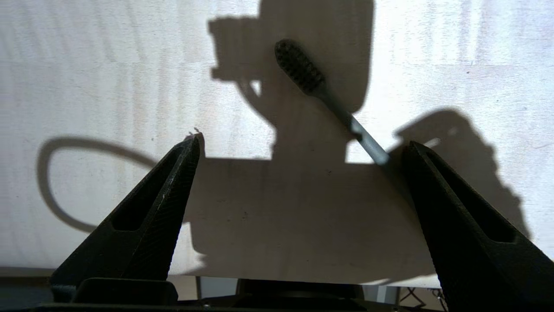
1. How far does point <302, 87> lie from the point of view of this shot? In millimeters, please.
118 mm.
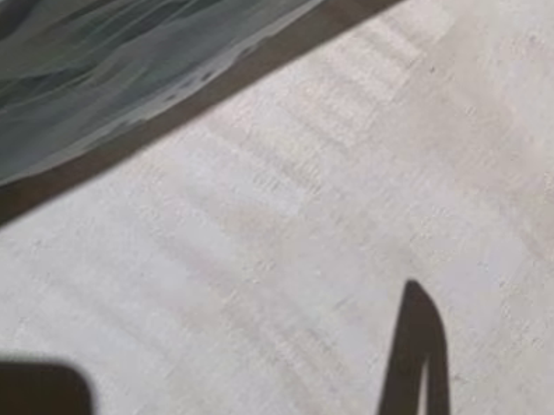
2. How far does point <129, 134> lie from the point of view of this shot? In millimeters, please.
183 mm.
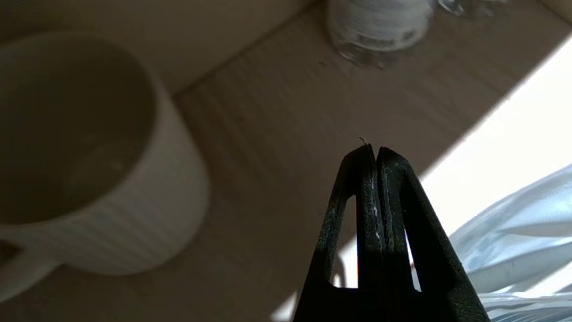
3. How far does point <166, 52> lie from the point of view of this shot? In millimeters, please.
257 mm.
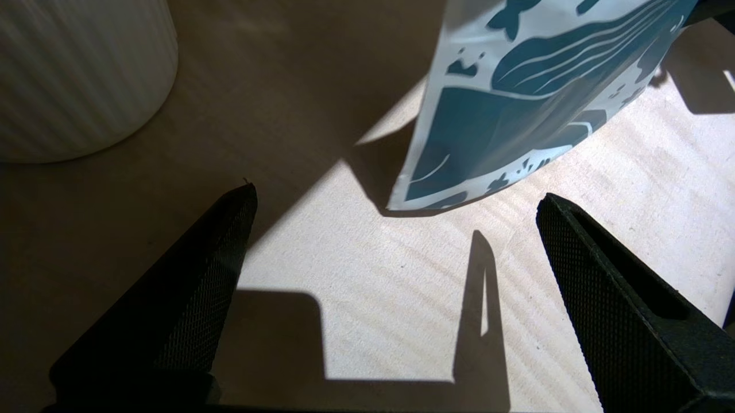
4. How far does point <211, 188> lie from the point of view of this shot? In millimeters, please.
142 mm.
